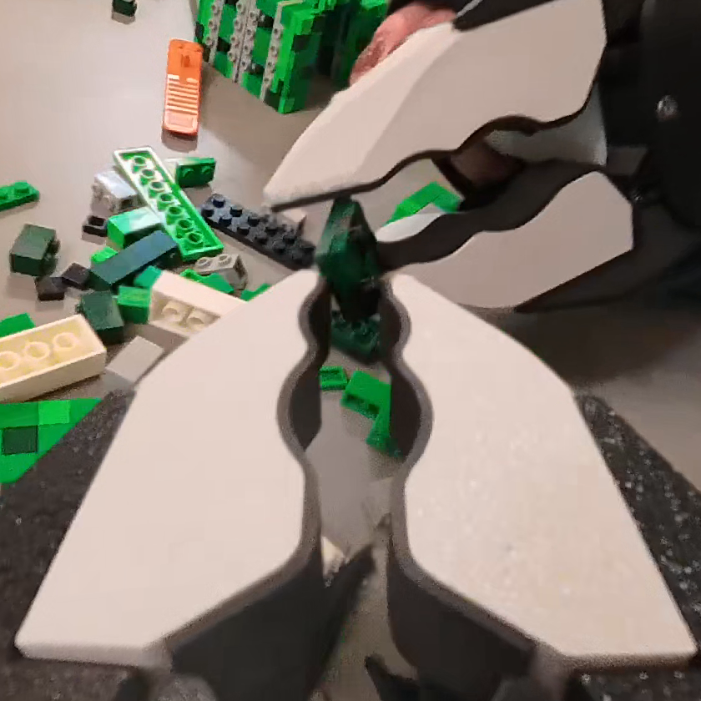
Operator: Looking at this photo, what's the depth of the spot at pixel 660,324? [cm] Digits only.
Robot: 30.1
Operator: Depth of the spot at pixel 518,154 from the viewer? [cm] Digits only.
Robot: 20.0
Operator: camera distance: the spot at pixel 130,92 less than the spot at pixel 129,254? Reply YES or NO.
Robot: NO
Operator: What's the camera's distance to the spot at pixel 538,487? [cm] Digits only.
Robot: 8.1
